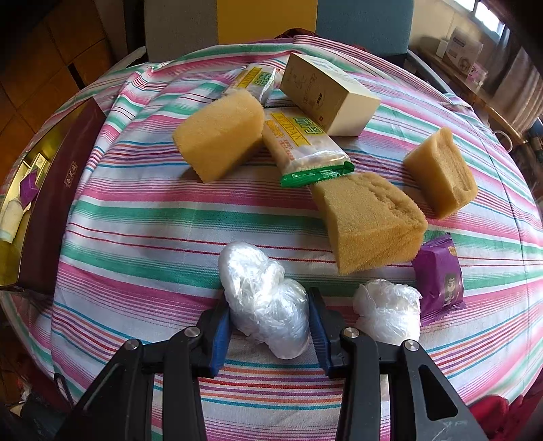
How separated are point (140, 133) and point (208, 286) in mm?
185

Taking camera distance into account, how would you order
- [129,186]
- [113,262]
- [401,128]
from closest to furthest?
[113,262] < [129,186] < [401,128]

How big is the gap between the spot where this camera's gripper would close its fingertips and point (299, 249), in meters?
0.035

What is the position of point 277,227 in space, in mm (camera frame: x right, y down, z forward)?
(5, -7, 146)

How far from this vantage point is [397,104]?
216 mm

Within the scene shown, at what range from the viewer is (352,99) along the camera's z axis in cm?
13.4

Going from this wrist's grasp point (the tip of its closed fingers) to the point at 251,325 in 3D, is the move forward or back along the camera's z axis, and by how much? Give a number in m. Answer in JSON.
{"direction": "back", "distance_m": 0.034}

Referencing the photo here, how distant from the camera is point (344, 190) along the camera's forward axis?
0.386 feet

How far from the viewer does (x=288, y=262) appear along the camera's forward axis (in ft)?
0.448

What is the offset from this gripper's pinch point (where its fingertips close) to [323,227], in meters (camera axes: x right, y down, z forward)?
(0.037, -0.044, 0.017)

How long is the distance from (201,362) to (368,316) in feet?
0.276

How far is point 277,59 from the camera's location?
8.80 inches

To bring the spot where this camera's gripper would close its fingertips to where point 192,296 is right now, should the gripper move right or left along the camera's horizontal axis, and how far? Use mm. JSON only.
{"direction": "left", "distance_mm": 52}

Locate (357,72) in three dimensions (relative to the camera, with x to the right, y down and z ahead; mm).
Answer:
(148, -282, 249)

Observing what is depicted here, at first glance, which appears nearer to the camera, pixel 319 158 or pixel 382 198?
pixel 382 198

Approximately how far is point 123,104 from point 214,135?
23.9 centimetres

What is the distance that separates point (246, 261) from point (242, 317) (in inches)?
1.10

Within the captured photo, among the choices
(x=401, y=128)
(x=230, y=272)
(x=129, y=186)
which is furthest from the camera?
(x=401, y=128)

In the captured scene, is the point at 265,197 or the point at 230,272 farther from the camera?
the point at 265,197

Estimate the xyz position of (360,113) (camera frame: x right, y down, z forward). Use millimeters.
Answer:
(82, -113, 153)

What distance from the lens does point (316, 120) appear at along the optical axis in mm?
171

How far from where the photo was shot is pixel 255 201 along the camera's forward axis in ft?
0.503

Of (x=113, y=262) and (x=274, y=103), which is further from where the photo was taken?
(x=274, y=103)

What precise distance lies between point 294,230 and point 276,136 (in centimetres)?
7.1

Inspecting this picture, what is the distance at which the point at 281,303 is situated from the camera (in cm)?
9.4

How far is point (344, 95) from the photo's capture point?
0.131 meters

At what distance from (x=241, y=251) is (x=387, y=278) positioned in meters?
0.105
